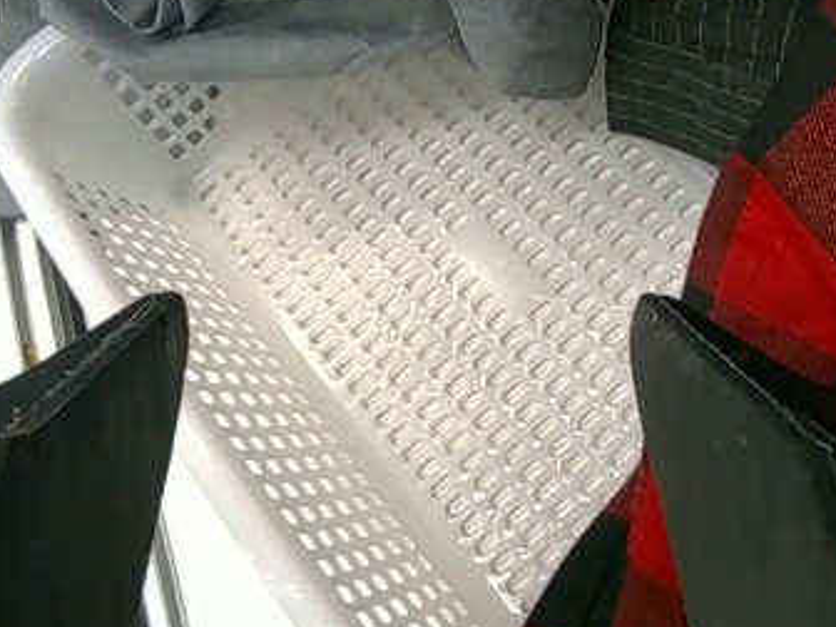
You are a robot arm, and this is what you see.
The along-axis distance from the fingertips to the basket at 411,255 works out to 18.4 cm.
